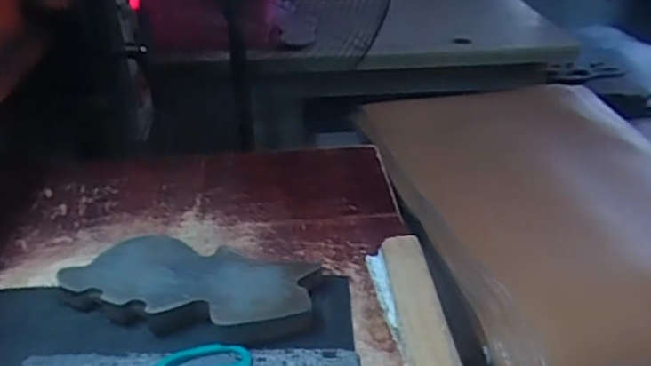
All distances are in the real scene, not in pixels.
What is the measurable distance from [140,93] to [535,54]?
4.242 feet

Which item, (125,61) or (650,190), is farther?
(650,190)

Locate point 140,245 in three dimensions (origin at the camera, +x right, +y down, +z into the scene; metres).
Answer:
(-0.171, 0.058, 0.575)

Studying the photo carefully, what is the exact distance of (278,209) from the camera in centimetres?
67.1

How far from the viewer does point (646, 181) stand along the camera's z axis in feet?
4.524

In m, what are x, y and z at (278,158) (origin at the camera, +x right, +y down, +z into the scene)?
(-0.059, -0.031, 0.783)

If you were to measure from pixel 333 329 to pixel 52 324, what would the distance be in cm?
23.2

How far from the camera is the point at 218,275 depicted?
1.739ft

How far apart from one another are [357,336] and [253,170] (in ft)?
0.979

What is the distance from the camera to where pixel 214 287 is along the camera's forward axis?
1.689 ft

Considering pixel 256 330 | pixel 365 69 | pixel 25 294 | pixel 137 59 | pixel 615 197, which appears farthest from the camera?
pixel 365 69

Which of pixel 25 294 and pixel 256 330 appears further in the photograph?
pixel 25 294

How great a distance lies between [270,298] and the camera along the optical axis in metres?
0.498

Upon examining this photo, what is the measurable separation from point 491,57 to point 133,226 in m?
1.402

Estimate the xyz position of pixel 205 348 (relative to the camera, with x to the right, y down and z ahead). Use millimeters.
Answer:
(-92, 128, 479)

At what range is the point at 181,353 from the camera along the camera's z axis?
1.565 ft

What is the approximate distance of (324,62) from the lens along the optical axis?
5.726 ft

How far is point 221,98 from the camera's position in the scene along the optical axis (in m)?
1.420

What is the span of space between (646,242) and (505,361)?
0.555 metres

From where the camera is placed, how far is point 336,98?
1.838 metres

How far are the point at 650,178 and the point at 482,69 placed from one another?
60.6 cm

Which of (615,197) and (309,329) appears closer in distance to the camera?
(309,329)

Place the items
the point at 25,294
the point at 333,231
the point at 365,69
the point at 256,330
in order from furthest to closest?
1. the point at 365,69
2. the point at 333,231
3. the point at 25,294
4. the point at 256,330
